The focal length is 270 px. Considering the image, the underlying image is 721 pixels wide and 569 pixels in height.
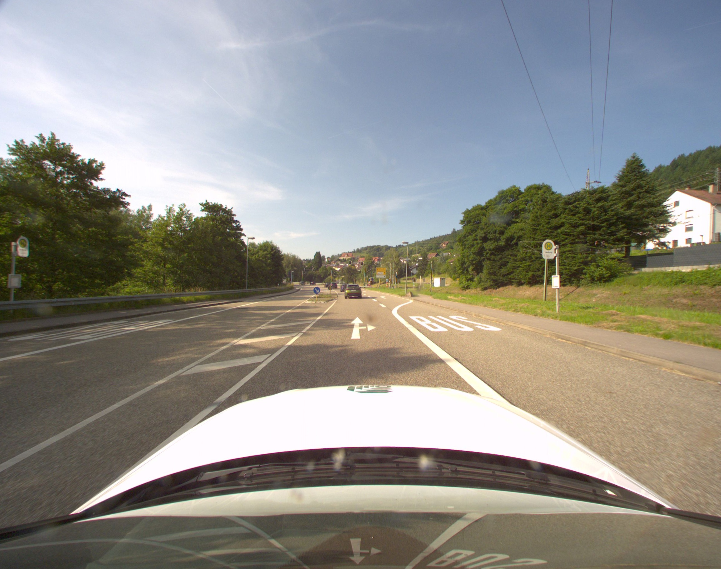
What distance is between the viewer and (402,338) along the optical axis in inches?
300

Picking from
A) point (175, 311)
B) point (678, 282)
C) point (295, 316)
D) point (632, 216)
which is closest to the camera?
point (295, 316)

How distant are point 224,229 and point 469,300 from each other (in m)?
30.4

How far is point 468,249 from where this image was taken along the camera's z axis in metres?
55.3

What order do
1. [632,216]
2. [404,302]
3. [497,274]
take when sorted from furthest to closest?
[497,274]
[632,216]
[404,302]

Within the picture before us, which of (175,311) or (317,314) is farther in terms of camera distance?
(175,311)

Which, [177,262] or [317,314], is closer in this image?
[317,314]

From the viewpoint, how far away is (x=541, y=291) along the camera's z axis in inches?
1528

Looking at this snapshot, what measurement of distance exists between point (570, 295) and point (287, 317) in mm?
35605

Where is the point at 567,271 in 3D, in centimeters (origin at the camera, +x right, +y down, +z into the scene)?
(2586, -140, 3462)

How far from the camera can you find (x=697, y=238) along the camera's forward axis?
49.1m

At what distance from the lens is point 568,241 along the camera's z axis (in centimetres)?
3514

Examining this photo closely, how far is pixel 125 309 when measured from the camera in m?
14.9

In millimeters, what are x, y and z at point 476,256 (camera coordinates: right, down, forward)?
(22007, -5152, 53589)

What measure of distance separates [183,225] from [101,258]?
11822 mm

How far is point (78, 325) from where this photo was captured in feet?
35.9

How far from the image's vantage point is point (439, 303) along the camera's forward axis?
1991cm

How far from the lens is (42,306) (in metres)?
11.1

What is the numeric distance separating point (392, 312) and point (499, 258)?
132 feet

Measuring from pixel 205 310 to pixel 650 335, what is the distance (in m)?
20.6

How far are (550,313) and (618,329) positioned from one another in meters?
3.06

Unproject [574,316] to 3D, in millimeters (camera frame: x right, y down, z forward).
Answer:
(7737, 1241, 9976)

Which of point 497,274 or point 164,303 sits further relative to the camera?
point 497,274
